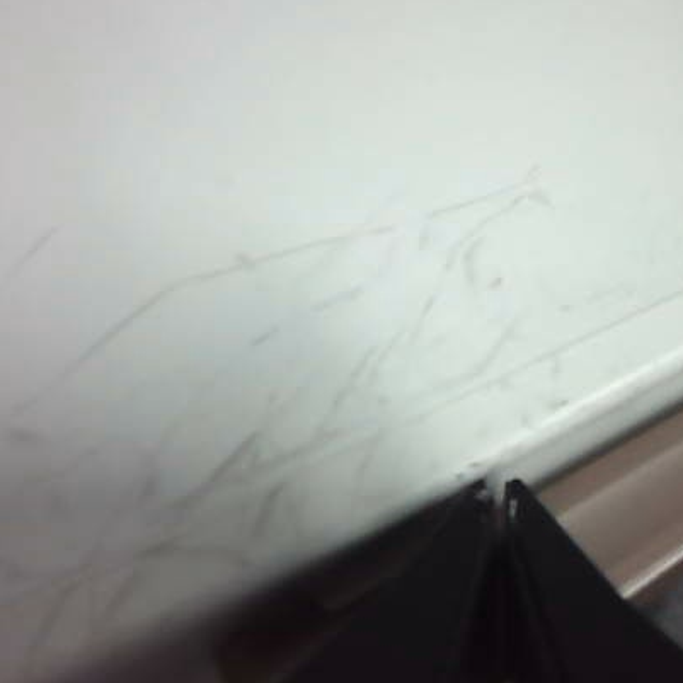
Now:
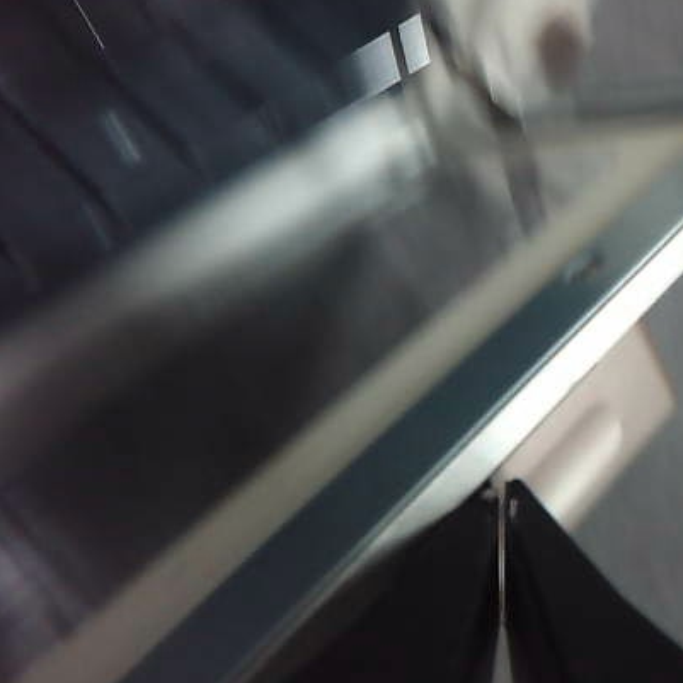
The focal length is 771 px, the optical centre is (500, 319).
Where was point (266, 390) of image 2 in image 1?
out of view
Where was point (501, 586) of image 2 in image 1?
on the gripper
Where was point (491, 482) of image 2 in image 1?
on the gripper
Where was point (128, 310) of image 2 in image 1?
hidden
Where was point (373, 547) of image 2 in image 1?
moved
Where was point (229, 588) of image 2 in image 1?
on the gripper
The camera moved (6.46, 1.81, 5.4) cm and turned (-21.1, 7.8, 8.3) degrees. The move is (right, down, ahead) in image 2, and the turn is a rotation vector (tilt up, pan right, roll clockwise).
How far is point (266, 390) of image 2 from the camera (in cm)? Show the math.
Match in image 1: out of view, so can't triangulate
Estimated depth ≈ 26.4 cm
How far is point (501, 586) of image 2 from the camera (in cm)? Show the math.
Match in image 1: it moves with the camera, so can't triangulate
Estimated depth ≈ 10.3 cm
